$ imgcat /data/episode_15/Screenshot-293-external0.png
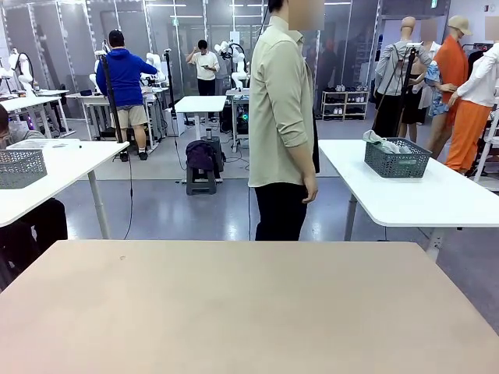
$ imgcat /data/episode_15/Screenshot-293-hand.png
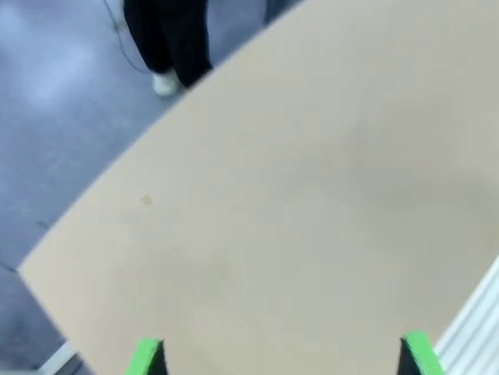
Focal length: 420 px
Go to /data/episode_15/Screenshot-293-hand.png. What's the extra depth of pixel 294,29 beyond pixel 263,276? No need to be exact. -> 0.18 m
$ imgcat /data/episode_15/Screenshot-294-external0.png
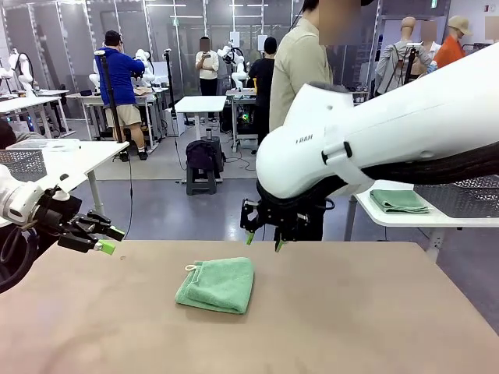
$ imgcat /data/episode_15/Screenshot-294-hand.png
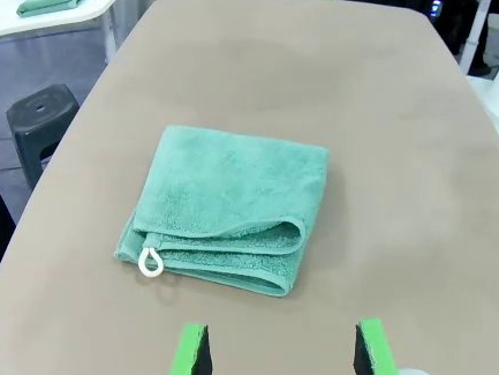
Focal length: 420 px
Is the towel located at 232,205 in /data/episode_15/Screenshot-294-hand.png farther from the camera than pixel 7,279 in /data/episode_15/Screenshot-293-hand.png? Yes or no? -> no
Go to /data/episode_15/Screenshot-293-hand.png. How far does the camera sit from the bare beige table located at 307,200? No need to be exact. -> 0.66 m
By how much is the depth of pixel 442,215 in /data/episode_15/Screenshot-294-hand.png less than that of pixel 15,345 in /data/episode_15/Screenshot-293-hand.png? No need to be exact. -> 1.09 m
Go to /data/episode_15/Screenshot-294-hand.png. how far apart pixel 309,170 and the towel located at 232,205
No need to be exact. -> 0.09 m
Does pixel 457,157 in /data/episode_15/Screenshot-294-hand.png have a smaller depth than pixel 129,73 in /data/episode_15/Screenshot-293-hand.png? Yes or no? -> yes
